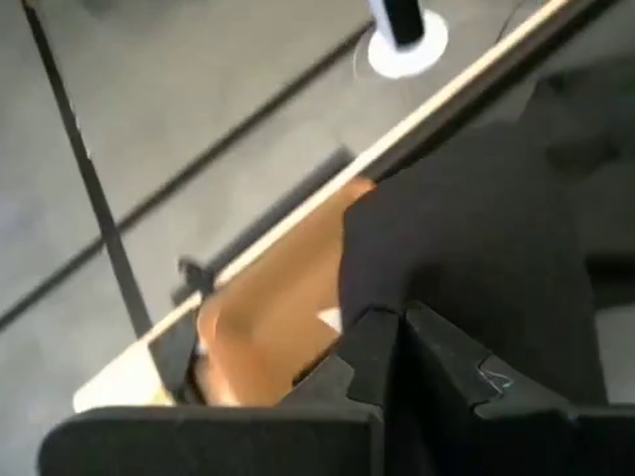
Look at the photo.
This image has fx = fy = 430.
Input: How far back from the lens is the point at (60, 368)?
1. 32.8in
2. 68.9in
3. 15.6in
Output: 2
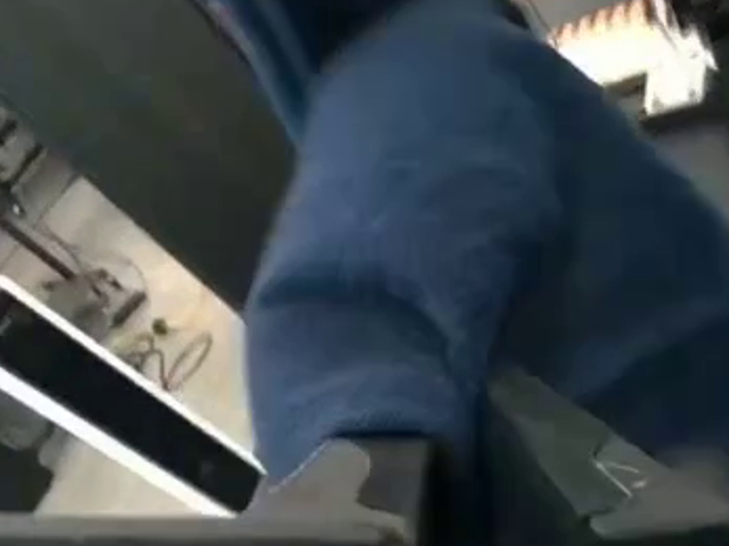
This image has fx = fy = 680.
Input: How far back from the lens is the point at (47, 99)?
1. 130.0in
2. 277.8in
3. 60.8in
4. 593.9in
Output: 3
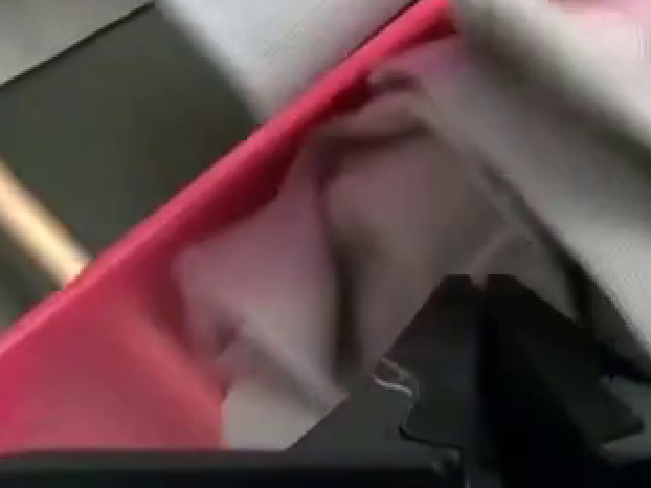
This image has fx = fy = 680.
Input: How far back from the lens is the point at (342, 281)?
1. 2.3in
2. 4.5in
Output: 2
